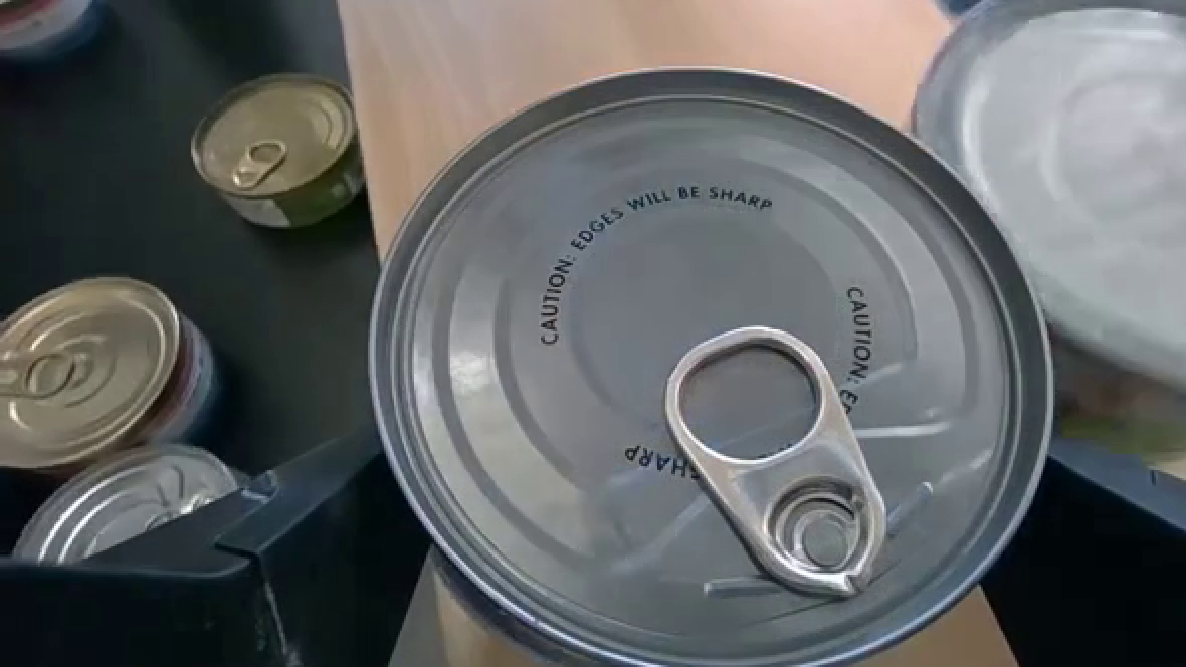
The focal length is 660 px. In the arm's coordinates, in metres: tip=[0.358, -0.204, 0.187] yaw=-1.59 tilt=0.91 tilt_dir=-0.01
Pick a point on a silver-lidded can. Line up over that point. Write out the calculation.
Silver-lidded can: pixel (702, 358)
Spot straight below the gripper: (703, 429)
Gap right in the picture ≈ -0.002 m
Gap up in the picture ≈ -0.001 m
Picture right, in the arm's axes = (cos(yaw), sin(yaw)) = (cos(-1.59), sin(-1.59)) = (-0.019, -1.000)
Picture up, in the arm's axes = (-sin(yaw), cos(yaw)) = (1.000, -0.019)
Move = gap right × picture right + gap up × picture up = -0.002 × (-0.019, -1.000) + (-0.001) × (1.000, -0.019) = (-0.001, 0.002) m
Goal = tip + move = (0.358, -0.204) + (-0.001, 0.002) = (0.357, -0.202) m
Distance to move = √((-0.001)² + 0.002²) = 0.002 m
Already lined up (within 0.02 m)? 0.002 < 0.02, so yes
